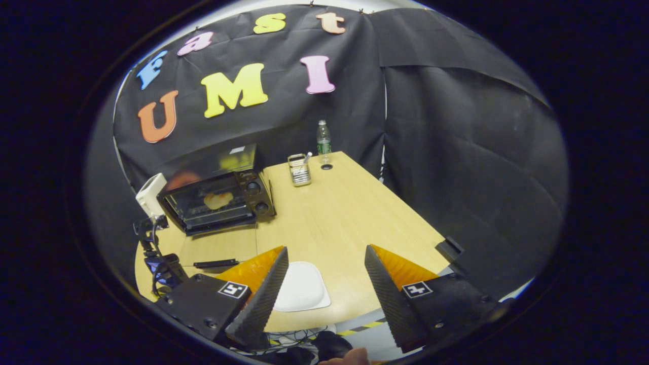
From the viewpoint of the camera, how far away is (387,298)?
0.073m

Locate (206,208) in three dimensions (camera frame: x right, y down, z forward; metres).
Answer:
(-0.361, 0.077, 0.389)

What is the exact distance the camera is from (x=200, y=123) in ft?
2.001

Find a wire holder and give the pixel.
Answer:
(299, 170)

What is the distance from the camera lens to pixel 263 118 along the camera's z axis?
74.5cm

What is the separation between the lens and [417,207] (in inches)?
38.31

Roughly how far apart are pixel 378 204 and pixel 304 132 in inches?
24.96

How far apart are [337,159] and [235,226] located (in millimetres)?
552

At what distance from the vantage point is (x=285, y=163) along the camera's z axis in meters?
0.770

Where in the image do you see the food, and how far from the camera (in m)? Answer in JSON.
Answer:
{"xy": [218, 200], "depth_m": 0.401}

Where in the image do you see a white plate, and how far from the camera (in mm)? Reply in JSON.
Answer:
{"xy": [302, 286], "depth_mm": 262}

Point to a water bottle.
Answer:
(323, 137)

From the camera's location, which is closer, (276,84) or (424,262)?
(424,262)

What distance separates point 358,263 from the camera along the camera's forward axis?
0.311 meters

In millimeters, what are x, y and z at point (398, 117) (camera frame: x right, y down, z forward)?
(474, -503, 886)

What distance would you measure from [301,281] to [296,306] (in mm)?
67

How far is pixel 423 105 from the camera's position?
0.674 meters

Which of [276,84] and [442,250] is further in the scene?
[276,84]

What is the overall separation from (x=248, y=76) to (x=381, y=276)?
3.258 feet

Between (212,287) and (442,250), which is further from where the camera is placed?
(442,250)

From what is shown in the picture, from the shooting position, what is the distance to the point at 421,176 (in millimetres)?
880
